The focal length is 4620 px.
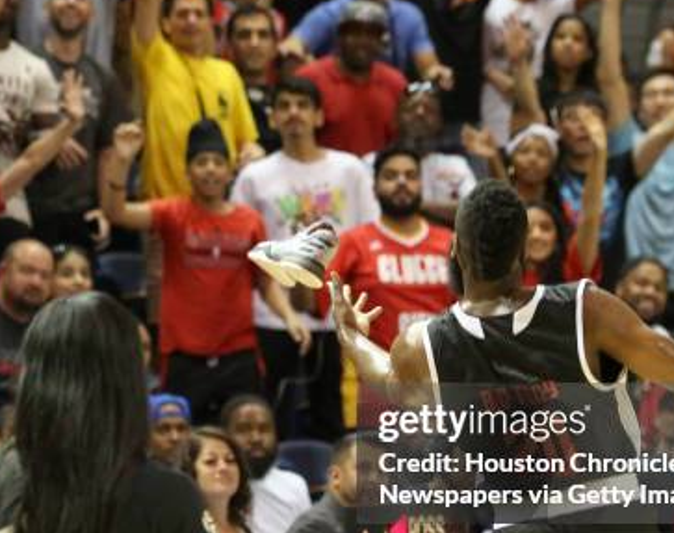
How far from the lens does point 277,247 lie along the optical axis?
13.5m

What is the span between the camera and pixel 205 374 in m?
22.3

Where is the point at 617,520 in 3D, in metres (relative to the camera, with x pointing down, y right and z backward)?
(0.66, 0.73, -11.98)

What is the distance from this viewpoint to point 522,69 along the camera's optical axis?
25735 millimetres

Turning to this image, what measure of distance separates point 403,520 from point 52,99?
7.71m

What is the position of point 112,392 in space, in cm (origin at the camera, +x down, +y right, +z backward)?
(24, -42, -867)

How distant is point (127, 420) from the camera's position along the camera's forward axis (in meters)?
8.70

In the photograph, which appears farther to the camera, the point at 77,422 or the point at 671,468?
the point at 671,468

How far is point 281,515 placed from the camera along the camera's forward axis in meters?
20.1

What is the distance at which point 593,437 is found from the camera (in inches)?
476

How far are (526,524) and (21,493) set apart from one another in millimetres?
3516

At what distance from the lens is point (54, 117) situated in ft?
76.2

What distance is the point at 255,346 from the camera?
22.6 m

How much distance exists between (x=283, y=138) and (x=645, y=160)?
8.54 ft

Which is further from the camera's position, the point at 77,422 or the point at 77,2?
the point at 77,2

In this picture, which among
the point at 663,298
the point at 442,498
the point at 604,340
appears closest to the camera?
the point at 604,340

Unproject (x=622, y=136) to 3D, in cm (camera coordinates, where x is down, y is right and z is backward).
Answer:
(-72, 159, -2576)

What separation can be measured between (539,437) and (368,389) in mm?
7926

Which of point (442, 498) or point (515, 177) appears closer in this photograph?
point (442, 498)

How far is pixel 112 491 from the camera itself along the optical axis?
28.5 feet

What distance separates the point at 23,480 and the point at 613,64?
17210 millimetres

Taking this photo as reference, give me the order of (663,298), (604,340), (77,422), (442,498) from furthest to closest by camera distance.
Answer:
1. (663,298)
2. (442,498)
3. (604,340)
4. (77,422)

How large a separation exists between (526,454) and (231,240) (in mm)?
10324
